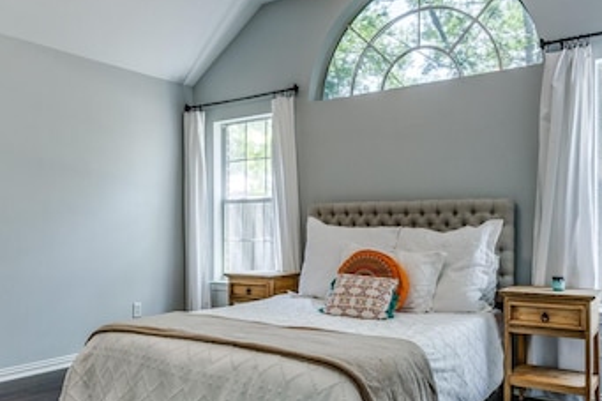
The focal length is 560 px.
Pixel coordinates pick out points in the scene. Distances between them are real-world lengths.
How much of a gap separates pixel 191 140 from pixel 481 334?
11.3 feet

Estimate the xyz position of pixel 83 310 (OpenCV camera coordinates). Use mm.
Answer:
(-1843, 933, 4688)

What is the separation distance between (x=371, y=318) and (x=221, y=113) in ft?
9.79

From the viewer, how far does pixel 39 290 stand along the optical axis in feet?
14.4

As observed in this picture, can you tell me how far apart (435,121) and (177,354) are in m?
2.63

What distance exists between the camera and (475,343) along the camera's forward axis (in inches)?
120

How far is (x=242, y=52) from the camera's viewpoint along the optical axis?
538cm

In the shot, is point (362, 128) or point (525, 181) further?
point (362, 128)

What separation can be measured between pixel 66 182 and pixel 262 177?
171 centimetres

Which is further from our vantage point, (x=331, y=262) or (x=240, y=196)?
(x=240, y=196)

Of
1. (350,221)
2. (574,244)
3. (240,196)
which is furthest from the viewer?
(240,196)

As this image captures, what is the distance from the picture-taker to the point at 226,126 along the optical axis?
5592 mm

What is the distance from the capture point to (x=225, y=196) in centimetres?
555

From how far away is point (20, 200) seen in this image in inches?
170

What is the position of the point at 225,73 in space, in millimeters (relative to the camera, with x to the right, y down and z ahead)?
(-727, -1196, 5492)

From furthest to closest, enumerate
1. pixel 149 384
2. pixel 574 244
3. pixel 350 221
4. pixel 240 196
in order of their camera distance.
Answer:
pixel 240 196 > pixel 350 221 > pixel 574 244 > pixel 149 384

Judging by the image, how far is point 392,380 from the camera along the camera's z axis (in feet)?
7.20

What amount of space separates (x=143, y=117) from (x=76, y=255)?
144 centimetres

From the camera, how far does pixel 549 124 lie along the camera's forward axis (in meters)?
3.60

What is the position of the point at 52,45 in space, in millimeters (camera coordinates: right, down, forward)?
(-1971, -1215, 4565)

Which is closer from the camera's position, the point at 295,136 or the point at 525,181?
the point at 525,181

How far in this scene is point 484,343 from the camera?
3.15 meters

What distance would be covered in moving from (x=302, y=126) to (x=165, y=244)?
1809 millimetres
